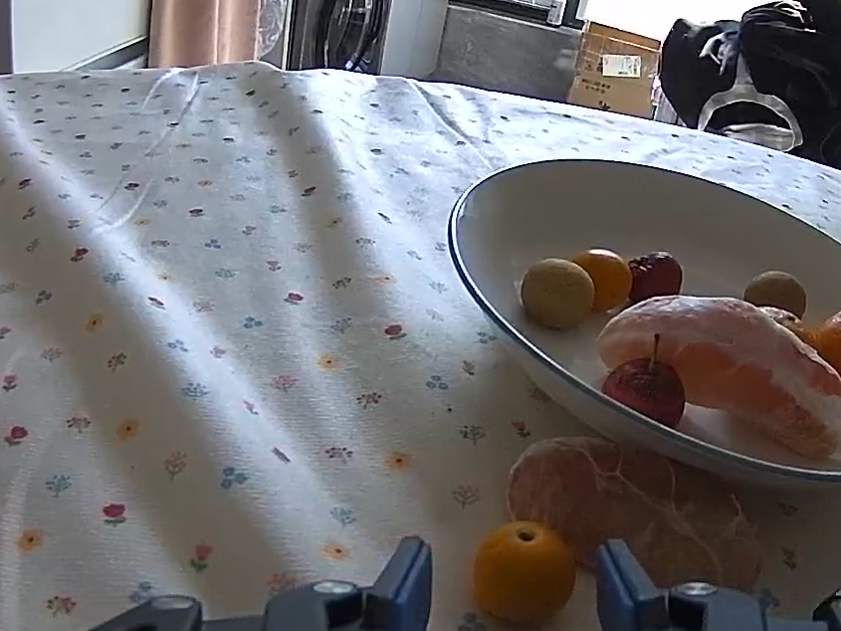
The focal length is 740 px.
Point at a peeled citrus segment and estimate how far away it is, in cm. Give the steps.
Position in the image: (630, 507)
Edge pixels: (507, 484), (760, 540)
Size in pixels = sqrt((760 - 507)^2 + (540 - 484)^2) = 259 px
Actual size ≈ 7.5 cm
Distance from the camera = focal length * actual size / size in pixels = 740 * 7.5 / 259 = 21.4 cm
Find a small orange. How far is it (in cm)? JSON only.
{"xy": [523, 571], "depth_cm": 17.6}
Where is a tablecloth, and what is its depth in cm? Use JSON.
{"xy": [27, 273], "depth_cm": 24.4}
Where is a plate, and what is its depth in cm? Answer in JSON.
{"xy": [496, 183], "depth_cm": 30.0}
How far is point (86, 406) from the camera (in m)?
0.204
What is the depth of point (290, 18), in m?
1.476
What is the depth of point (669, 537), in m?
0.200
